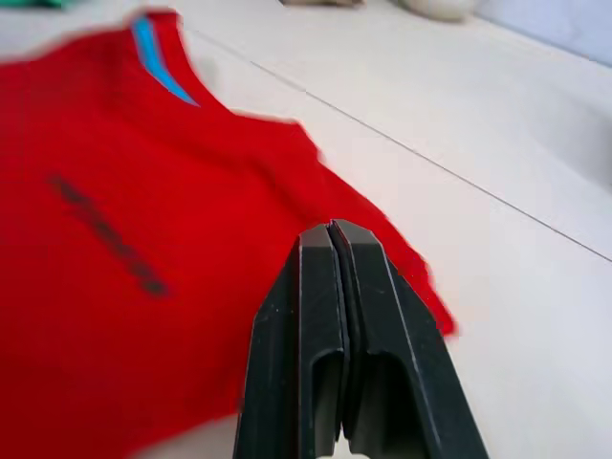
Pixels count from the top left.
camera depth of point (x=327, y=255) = 2.9 inches
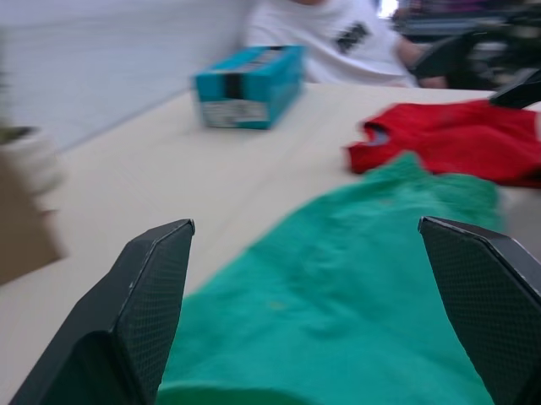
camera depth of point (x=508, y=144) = 15.1 inches
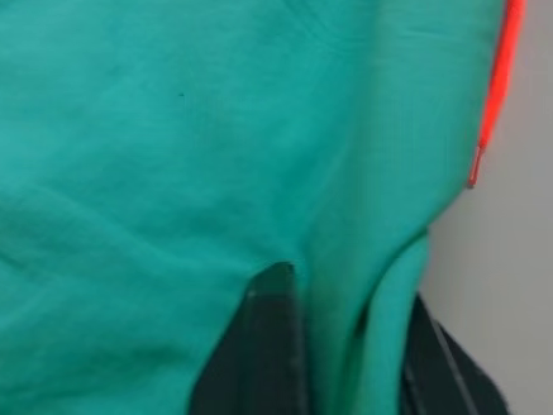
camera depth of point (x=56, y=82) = 4.5 inches
